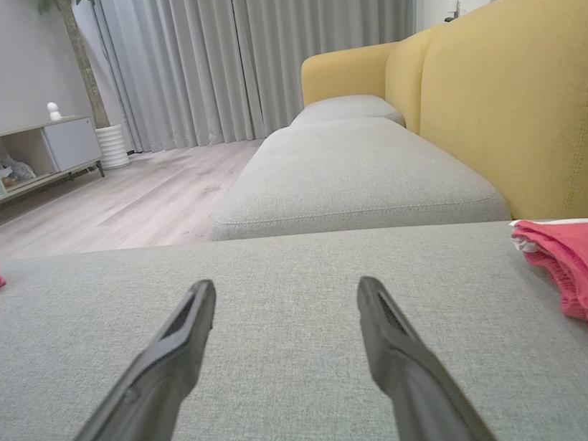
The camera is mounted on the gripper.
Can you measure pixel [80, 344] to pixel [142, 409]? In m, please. 0.271
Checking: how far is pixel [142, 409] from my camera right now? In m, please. 0.060
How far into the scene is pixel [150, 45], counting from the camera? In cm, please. 354.8
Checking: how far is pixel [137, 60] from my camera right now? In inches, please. 141.9
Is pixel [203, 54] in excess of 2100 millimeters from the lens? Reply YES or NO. YES
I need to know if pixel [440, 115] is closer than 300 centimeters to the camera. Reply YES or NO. YES
